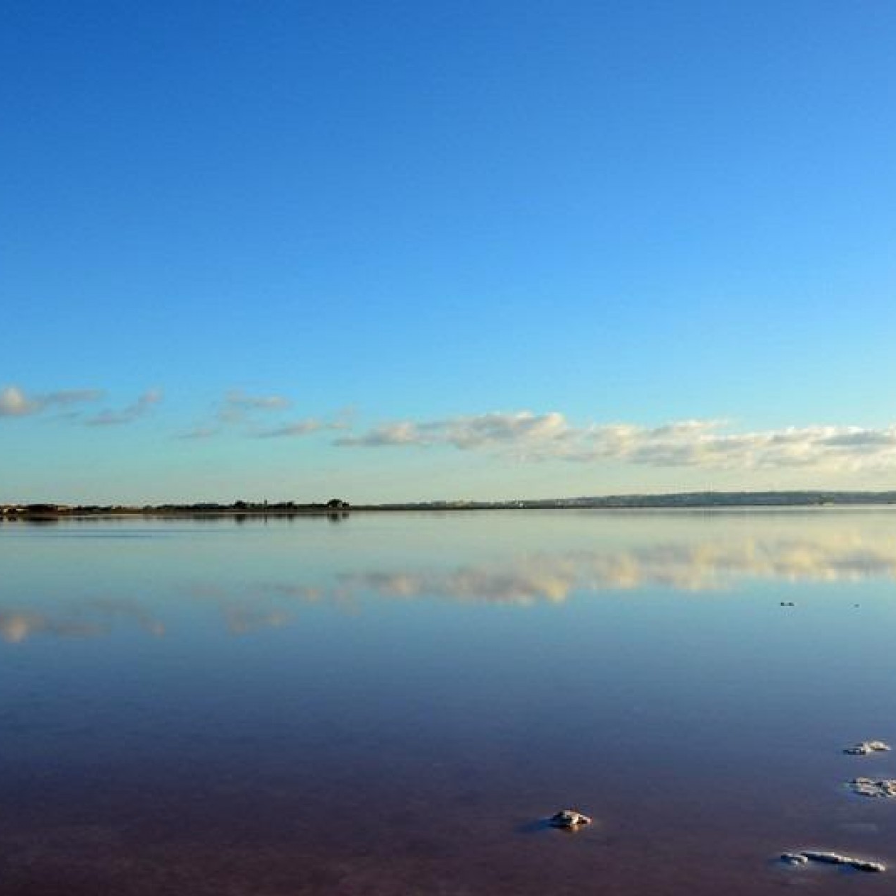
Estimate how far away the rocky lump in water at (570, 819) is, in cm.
696.5
